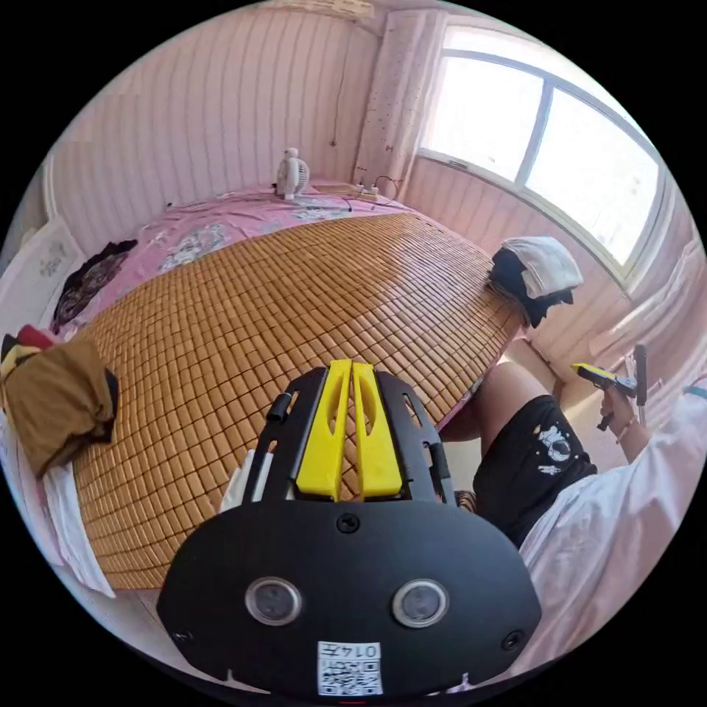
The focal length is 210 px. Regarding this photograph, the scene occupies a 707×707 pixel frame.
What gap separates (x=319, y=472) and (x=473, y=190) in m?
2.005

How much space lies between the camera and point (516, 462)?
0.893 feet

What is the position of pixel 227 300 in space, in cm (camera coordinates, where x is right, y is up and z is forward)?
(-33.2, 15.7, 46.5)

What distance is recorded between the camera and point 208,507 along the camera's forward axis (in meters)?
0.222

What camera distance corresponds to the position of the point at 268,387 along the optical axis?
354 mm

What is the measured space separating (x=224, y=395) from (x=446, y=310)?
0.591m

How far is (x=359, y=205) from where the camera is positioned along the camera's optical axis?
1046 millimetres

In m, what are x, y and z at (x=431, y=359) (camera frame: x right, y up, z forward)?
(0.168, 0.004, 0.442)

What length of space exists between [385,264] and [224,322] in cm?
52.5

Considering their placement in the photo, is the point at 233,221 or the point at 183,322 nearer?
the point at 183,322

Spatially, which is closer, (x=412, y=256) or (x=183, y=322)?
(x=183, y=322)

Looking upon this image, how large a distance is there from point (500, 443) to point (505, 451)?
2.1cm

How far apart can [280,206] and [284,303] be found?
2.888 ft

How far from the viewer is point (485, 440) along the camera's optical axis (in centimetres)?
38.4

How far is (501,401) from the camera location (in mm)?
375

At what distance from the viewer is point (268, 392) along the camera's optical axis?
1.145 feet

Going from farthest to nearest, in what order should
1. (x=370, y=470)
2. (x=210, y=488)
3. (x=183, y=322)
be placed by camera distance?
(x=183, y=322)
(x=210, y=488)
(x=370, y=470)

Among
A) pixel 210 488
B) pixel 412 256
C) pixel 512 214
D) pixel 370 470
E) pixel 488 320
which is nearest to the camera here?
pixel 370 470

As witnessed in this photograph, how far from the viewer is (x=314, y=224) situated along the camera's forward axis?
794mm

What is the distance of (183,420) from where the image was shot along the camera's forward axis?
0.288 metres

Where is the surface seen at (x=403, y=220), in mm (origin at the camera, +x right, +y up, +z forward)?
(272, 786, 987)

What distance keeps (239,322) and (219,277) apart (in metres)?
0.235

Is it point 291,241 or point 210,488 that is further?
point 291,241
